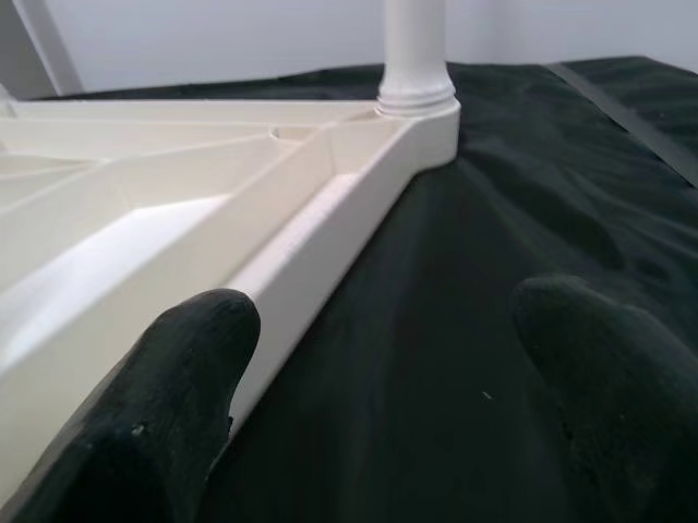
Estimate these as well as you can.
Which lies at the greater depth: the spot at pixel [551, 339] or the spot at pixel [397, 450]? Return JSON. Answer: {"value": "spot at pixel [397, 450]"}
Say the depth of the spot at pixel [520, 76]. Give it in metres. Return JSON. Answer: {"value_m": 0.481}
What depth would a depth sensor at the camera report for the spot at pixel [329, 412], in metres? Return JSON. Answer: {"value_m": 0.142}
